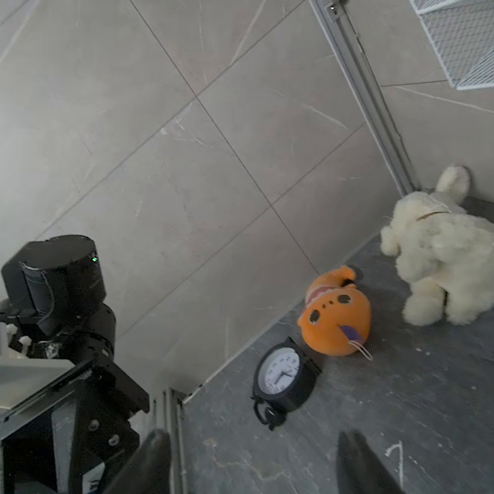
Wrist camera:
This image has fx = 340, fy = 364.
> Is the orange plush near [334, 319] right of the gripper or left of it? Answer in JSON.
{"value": "right"}
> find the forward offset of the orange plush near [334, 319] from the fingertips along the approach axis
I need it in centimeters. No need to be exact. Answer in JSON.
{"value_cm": 36}
